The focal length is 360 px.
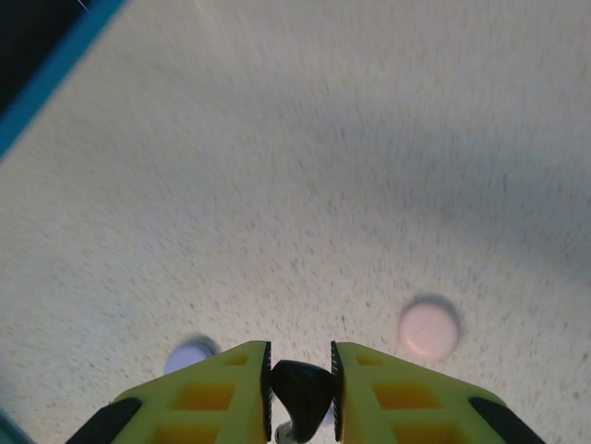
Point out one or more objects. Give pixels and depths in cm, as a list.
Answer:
- black earbud (301,393): 8.9 cm

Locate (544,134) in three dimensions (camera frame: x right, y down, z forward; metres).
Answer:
(0.246, -0.090, 0.355)

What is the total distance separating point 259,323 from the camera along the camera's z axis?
0.352 m

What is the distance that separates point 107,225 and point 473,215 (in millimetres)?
406

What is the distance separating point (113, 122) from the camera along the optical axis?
489mm

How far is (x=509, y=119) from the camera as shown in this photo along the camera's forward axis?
36.8cm

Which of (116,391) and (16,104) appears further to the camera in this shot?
(16,104)

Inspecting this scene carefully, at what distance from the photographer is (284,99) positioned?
438mm

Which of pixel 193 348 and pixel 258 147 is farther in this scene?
pixel 258 147

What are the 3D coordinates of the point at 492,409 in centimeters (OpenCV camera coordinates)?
(3.2, 3.0, 5.8)

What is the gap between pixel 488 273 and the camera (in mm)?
323

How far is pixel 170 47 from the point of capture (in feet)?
1.692

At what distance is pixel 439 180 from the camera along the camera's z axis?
362 millimetres

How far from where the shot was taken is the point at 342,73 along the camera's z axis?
433mm

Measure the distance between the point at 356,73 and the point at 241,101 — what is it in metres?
0.145

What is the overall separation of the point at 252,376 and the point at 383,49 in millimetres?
450

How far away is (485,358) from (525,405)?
43 mm
